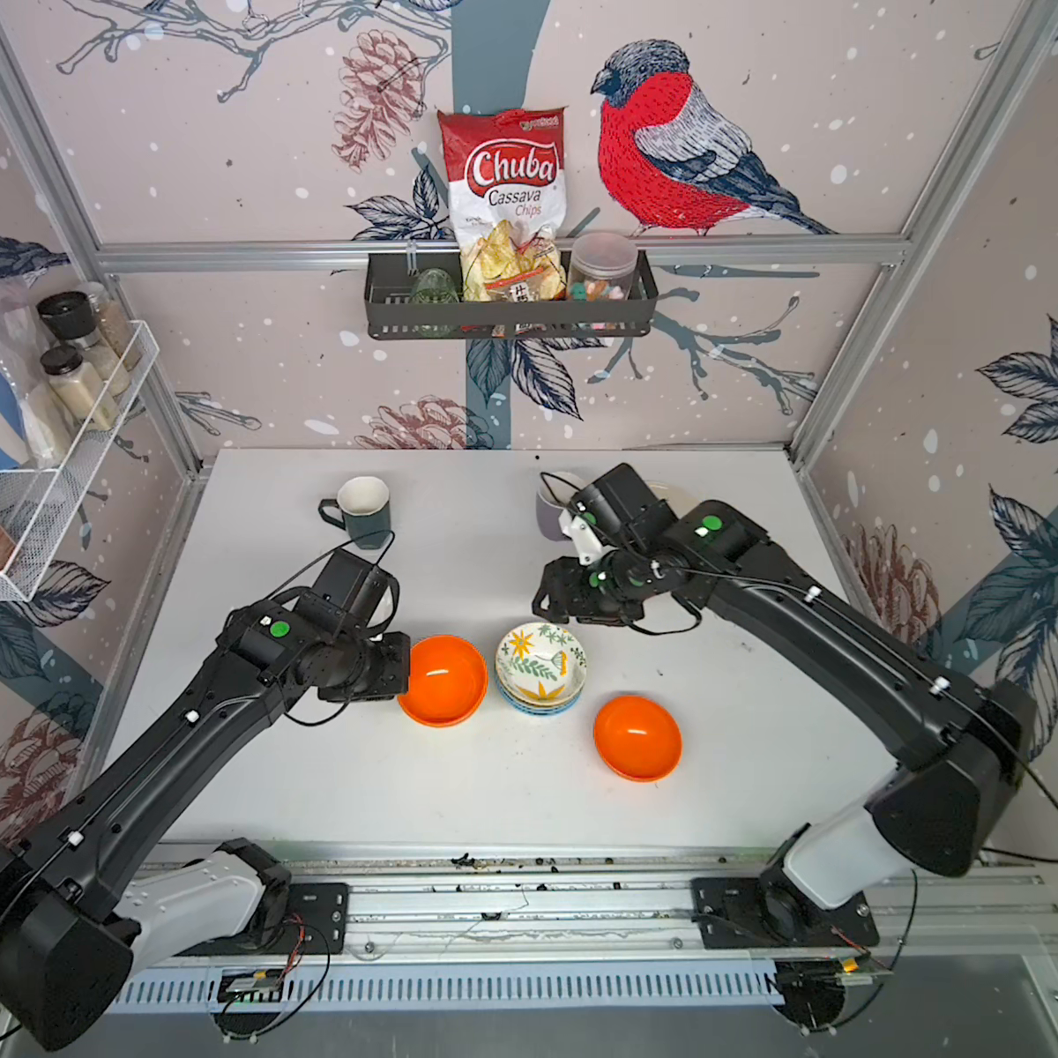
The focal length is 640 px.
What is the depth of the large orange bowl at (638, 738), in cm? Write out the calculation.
Edge pixels: (638, 696), (638, 781)
Physical size ≈ 10.5 cm
Apparent size = 781 − 696 = 85 px
Distance = focal length × physical size ÷ apparent size = 640 × 10.5 ÷ 85 = 79.1 cm
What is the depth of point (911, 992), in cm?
70.0
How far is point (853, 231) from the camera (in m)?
0.95
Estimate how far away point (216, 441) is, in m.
1.25
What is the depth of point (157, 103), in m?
0.81
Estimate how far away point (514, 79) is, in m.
0.82
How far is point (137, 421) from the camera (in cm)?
111.3
